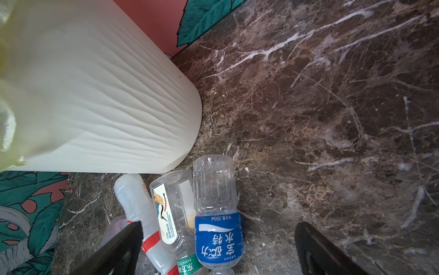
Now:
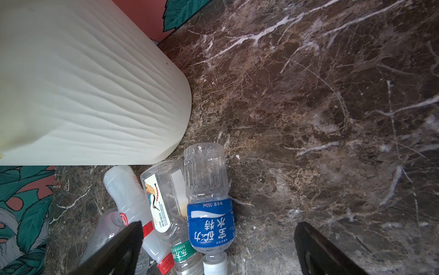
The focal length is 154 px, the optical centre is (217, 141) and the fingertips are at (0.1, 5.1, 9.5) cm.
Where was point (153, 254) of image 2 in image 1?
[159, 266]
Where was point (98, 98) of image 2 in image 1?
[115, 109]
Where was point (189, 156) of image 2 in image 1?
[198, 168]
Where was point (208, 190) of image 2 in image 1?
[217, 203]
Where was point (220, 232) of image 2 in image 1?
[228, 248]
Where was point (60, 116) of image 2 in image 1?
[79, 127]
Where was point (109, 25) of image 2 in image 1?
[129, 43]
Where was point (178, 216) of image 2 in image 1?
[185, 227]
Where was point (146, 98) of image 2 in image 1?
[159, 110]
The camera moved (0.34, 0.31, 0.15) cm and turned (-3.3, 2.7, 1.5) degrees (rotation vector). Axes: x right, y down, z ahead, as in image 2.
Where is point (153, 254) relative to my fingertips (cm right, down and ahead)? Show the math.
In image 1: (159, 266)
Lens distortion: small
Without the rotation = (159, 266) rotated by (3.3, -2.7, -1.5) degrees = (156, 255)
Shift in x = 156 - 153 = 3 px, too small to triangulate
Depth by eye ~ 25.1 cm
Right of the camera ~ -10.4 cm
Down from the camera ~ 17.2 cm
Offset = (right, down, depth) - fingertips = (-10.4, 17.2, 25.1) - (0.1, 5.1, 9.5) = (-10.5, 12.1, 15.6) cm
Is that point where the fingertips would close? no
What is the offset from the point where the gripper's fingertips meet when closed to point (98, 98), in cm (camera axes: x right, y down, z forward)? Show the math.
In image 1: (115, 109)
Lens distortion: small
Without the rotation = (115, 109) rotated by (3.3, -2.7, -1.5) degrees = (102, 101)
Shift in x = 102 - 98 = 4 px, too small to triangulate
Depth by eye ~ 16.7 cm
Right of the camera ~ -12.9 cm
Down from the camera ~ -4.4 cm
Offset = (right, down, depth) - fingertips = (-12.9, -4.4, 16.7) - (0.1, 5.1, 9.5) = (-13.0, -9.5, 7.2) cm
Is that point where the fingertips would close? no
